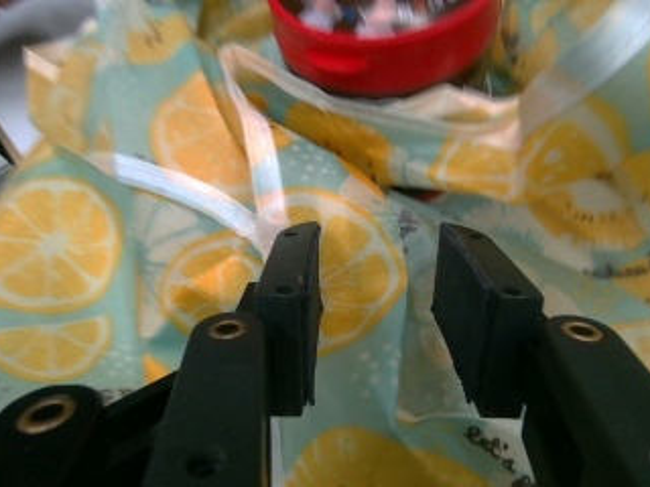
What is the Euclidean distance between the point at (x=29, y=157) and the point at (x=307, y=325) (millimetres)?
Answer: 147mm
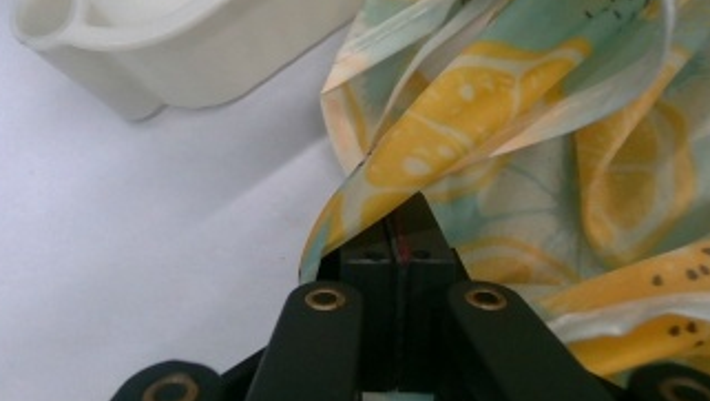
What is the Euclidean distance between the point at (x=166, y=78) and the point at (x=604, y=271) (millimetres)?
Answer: 97mm
